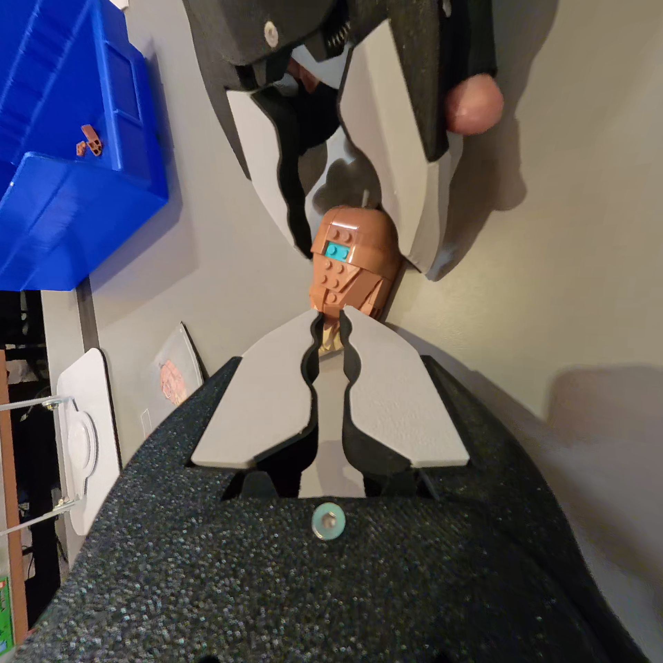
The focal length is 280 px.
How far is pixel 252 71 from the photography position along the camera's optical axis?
12.1cm

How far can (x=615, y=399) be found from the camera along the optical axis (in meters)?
0.12

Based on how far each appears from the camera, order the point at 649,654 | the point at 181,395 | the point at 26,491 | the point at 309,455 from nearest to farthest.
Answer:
the point at 309,455 → the point at 649,654 → the point at 181,395 → the point at 26,491

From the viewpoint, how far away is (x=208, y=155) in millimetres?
255

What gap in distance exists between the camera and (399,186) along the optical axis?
0.11 m

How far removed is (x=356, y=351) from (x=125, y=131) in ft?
1.01

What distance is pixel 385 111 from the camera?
3.76 inches

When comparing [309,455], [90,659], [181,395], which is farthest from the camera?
[181,395]

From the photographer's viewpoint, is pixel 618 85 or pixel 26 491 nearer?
pixel 618 85

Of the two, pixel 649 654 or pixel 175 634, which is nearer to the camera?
pixel 175 634

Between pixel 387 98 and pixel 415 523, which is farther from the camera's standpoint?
pixel 387 98

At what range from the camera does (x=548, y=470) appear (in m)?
0.13

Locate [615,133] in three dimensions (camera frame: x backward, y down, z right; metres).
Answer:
(-0.117, -0.083, 0.119)

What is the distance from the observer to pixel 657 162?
0.362 feet

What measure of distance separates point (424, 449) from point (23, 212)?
14.22 inches

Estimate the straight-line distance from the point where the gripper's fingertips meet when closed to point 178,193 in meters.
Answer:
0.24

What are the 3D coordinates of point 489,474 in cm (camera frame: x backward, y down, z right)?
(-6.1, 3.1, 3.5)

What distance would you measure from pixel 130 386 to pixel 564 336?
1.294 feet

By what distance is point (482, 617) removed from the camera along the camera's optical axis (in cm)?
4.0

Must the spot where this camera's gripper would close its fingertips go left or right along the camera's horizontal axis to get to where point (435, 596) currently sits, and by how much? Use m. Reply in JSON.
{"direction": "right", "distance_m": 0.016}

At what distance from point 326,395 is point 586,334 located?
13.9 centimetres

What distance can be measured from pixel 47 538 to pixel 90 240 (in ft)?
5.20

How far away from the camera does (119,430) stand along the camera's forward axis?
0.33 m

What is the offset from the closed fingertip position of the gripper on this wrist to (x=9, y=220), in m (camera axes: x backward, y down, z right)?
(-0.100, -0.088, -0.282)

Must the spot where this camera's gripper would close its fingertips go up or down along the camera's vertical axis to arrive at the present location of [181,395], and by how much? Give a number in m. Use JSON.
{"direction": "down", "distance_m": 0.069}

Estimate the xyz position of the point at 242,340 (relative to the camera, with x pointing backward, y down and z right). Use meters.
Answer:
(-0.229, 0.008, -0.073)

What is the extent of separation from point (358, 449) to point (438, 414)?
0.02 metres
